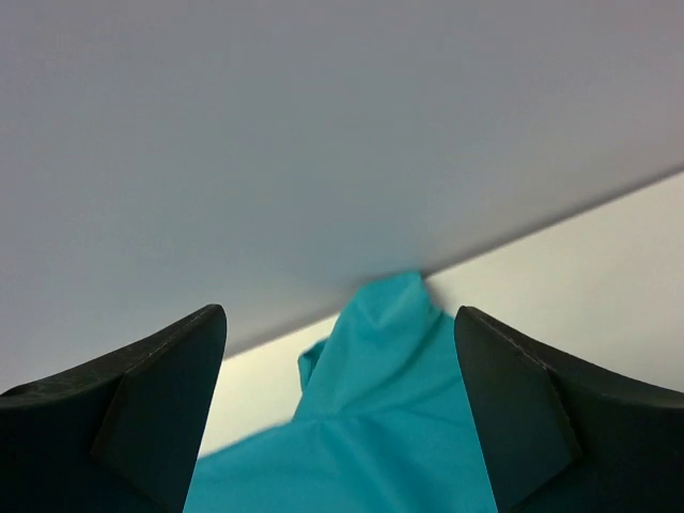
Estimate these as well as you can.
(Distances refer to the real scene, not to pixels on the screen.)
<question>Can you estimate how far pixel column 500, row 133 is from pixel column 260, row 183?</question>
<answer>roughly 13.9 cm</answer>
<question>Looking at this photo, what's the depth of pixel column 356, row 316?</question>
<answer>The camera is 34.2 cm from pixel column 356, row 316.</answer>
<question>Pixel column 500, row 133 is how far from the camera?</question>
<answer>Close to 23.7 cm.</answer>
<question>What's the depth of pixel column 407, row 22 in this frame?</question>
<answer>The camera is 17.3 cm from pixel column 407, row 22.</answer>
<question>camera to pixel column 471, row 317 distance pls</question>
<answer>It's roughly 12.7 cm from the lens.</answer>
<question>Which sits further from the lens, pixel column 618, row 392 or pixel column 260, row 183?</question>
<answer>Pixel column 260, row 183 lies farther out.</answer>
